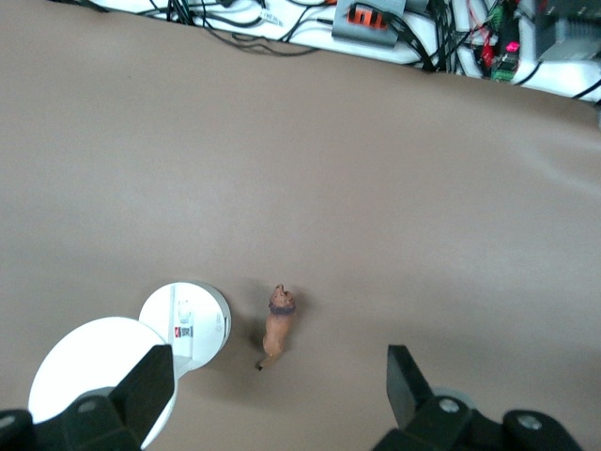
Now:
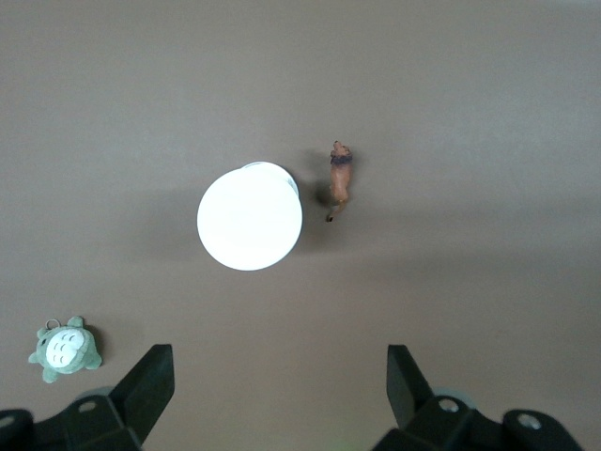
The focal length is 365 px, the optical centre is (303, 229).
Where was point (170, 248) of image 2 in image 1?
hidden
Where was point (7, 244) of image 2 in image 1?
out of view
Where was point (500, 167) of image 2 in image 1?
[478, 355]
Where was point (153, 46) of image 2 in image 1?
[116, 128]
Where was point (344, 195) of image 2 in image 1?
[275, 349]
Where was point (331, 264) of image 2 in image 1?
[248, 422]
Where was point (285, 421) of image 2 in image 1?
out of view
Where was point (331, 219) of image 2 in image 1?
[260, 368]
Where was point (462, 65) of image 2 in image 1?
[451, 227]
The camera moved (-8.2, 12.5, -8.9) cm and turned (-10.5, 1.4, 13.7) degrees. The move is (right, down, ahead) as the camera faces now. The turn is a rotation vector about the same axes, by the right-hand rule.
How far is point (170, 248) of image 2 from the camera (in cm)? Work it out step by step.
In image 1: hidden, so can't triangulate
Estimated depth ~ 63.0 cm
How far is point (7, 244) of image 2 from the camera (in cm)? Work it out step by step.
In image 1: out of view, so can't triangulate
Estimated depth ~ 62.7 cm
